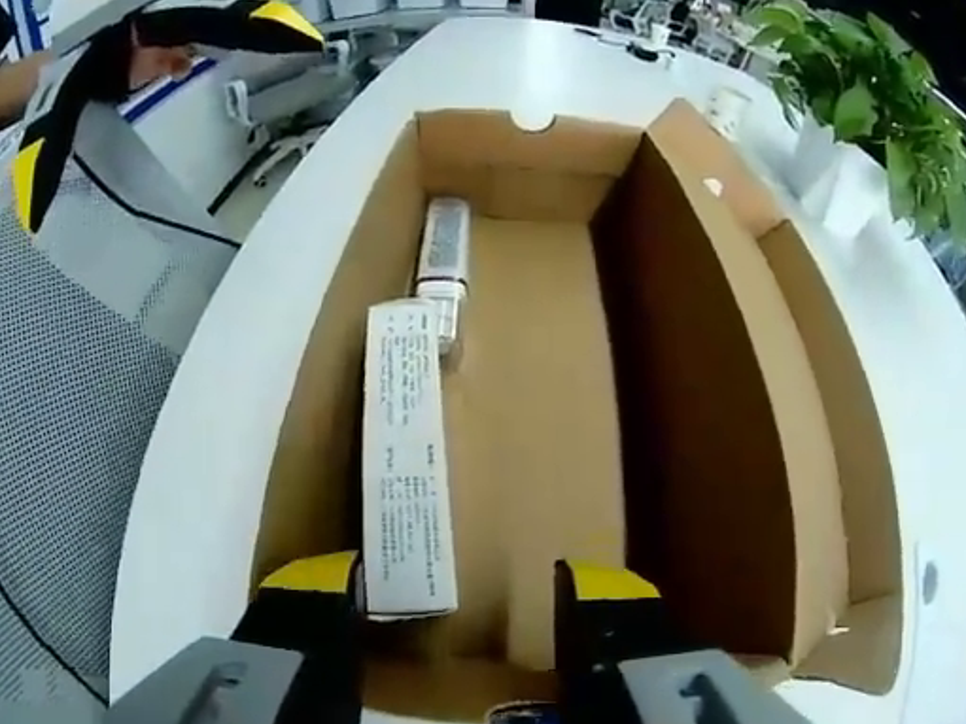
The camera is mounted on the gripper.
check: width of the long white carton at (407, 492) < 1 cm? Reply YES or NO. NO.
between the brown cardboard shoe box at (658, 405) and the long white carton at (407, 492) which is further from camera brown cardboard shoe box
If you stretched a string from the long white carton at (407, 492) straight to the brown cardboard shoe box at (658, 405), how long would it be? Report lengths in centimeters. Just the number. 13.3
